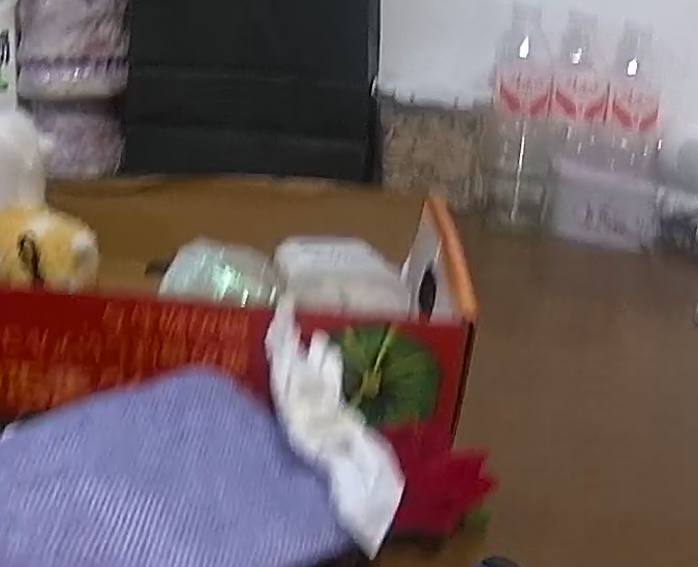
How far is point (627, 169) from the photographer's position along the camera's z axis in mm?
779

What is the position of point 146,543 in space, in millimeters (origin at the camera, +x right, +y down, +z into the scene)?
(-56, 73, 202)

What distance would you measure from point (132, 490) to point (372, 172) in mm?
597

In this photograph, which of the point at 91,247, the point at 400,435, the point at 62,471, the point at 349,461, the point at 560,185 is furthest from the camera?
the point at 560,185

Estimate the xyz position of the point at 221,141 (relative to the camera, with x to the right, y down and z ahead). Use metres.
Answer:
(-0.127, -0.148, 0.778)

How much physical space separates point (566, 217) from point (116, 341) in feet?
1.782

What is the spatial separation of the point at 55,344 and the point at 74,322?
0.014m

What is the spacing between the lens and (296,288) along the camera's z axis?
1.384 ft

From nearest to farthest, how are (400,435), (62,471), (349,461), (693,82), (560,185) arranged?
(62,471)
(349,461)
(400,435)
(560,185)
(693,82)

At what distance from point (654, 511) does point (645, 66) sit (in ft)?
1.994

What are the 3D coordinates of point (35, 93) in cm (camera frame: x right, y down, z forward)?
(-33.4, -21.6, 77.8)

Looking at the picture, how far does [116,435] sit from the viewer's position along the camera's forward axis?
24.5 centimetres

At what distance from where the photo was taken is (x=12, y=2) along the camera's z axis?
786mm

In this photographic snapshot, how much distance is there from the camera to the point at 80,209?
20.47 inches

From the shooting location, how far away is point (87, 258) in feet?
1.435

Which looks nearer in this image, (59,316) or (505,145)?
(59,316)

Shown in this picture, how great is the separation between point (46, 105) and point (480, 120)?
46.3 centimetres

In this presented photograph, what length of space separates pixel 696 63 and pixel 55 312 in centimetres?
76.6

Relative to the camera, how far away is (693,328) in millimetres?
534

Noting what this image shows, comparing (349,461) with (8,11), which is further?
(8,11)

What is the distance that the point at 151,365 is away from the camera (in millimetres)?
306

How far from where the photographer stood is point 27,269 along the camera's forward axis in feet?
1.380

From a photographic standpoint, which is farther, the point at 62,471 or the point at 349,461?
the point at 349,461
